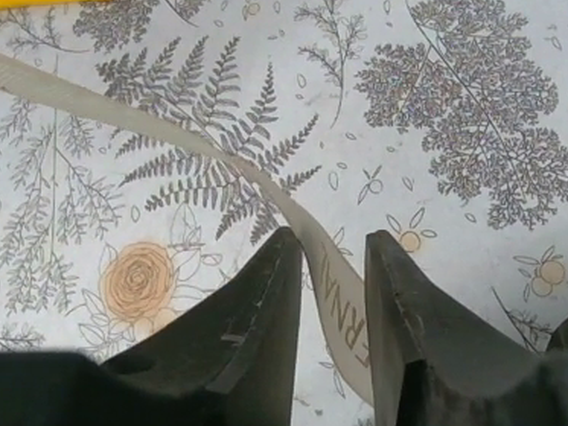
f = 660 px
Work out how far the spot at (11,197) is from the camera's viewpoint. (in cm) 37.6
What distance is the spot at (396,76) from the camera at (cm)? 31.7
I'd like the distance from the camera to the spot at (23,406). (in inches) 1.4
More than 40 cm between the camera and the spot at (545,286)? no
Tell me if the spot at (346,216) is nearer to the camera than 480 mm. yes
